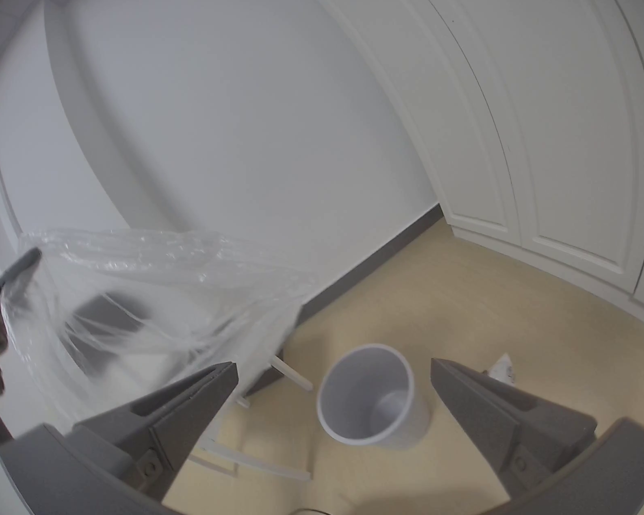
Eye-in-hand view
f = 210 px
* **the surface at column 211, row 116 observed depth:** 738 millimeters
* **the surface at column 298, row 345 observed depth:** 1024 millimeters
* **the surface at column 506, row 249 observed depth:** 638 millimeters
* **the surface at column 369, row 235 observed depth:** 1065 millimeters
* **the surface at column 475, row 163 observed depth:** 534 millimeters
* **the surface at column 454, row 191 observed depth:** 723 millimeters
